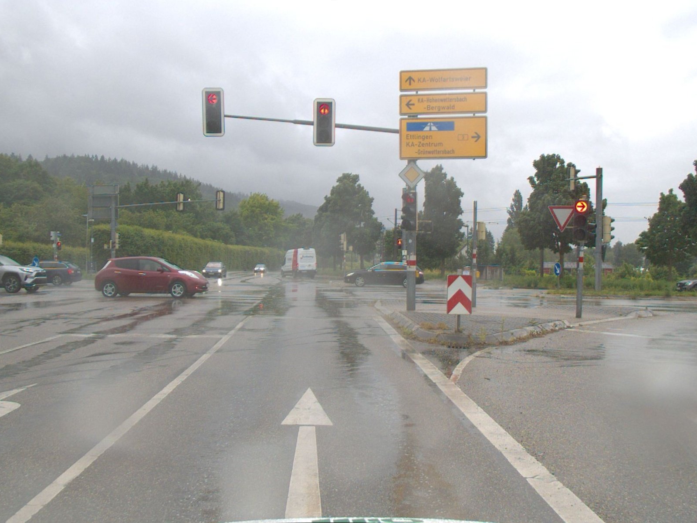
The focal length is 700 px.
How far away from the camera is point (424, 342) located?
46.1 feet

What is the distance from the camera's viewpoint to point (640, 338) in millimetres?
15317

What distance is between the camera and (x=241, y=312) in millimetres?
19191

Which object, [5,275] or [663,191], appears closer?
[5,275]

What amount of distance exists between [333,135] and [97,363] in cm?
1252

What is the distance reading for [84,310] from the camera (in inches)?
782

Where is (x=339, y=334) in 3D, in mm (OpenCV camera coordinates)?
(-191, 1405, 14338)

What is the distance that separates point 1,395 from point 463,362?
636 cm

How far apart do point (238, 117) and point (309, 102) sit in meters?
2.20

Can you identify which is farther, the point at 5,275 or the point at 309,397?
the point at 5,275

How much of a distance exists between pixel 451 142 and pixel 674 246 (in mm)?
54484

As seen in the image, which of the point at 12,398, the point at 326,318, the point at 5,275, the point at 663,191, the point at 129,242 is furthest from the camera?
the point at 663,191

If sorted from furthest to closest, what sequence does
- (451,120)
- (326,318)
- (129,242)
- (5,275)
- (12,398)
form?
(129,242), (5,275), (451,120), (326,318), (12,398)

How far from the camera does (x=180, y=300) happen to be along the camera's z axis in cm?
2712

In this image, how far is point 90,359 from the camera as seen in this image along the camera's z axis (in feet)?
33.7

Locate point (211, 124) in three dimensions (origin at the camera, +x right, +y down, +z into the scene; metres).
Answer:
(-4.09, -3.91, 20.93)

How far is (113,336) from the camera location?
1344 centimetres

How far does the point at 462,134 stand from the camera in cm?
2105

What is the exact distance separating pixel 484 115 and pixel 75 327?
1280cm

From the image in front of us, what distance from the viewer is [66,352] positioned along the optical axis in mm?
10942

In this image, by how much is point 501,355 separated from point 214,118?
1249 cm

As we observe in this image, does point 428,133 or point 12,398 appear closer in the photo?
point 12,398

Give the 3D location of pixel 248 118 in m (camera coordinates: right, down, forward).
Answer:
(-3.05, -4.15, 21.33)
